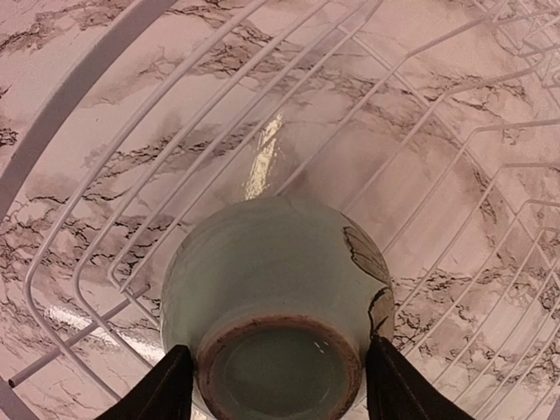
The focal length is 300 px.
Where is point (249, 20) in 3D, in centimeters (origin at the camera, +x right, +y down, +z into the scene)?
(-1.5, -12.3, 17.2)

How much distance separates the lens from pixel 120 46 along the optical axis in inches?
6.72

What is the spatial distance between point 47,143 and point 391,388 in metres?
0.238

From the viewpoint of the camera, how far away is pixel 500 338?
17.4cm

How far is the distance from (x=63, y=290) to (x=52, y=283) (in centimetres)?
1.1

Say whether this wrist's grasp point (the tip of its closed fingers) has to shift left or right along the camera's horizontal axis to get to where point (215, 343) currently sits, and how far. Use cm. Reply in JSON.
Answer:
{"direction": "left", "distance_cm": 1.7}

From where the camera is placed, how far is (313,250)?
0.324 feet

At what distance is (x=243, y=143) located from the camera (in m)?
0.171

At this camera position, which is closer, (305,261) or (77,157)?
(305,261)

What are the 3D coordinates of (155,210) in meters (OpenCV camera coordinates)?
(-0.070, 0.001, 0.171)

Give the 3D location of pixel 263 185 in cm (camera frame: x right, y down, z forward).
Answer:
(-0.5, -1.3, 17.1)

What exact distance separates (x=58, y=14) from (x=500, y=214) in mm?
381

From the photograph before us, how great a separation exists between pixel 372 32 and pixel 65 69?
22.1 centimetres

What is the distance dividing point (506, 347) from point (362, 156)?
0.647ft

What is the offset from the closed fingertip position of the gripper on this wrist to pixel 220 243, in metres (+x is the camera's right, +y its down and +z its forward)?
(-0.019, -0.039, 0.012)

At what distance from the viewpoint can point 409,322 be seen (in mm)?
173

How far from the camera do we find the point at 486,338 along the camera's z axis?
17.4cm

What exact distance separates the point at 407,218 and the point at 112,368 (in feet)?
0.727

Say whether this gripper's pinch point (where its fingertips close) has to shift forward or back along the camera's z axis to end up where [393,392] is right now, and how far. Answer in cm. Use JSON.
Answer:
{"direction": "back", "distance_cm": 2.6}

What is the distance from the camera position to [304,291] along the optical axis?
0.280 ft

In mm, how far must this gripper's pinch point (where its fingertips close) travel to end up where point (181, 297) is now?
39

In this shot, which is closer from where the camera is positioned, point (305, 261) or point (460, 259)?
point (305, 261)

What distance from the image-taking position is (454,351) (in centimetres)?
17.3

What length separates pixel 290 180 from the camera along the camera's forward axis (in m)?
0.172
